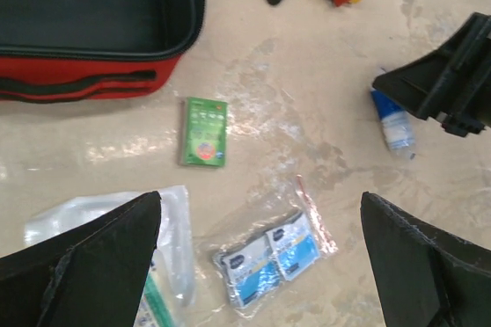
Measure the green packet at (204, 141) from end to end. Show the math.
Actual size ≈ 5.7 cm
Endpoints: (203, 165), (206, 100)
Size in pixels = sqrt((206 - 203)^2 + (165 - 100)^2) = 65 px
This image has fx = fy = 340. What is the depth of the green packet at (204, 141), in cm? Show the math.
Depth = focal length * actual size / size in pixels = 340 * 5.7 / 65 = 29.8 cm
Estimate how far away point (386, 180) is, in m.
0.406
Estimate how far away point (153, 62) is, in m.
0.214
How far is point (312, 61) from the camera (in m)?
0.379
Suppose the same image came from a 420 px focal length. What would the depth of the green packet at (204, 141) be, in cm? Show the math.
Depth = focal length * actual size / size in pixels = 420 * 5.7 / 65 = 36.8 cm
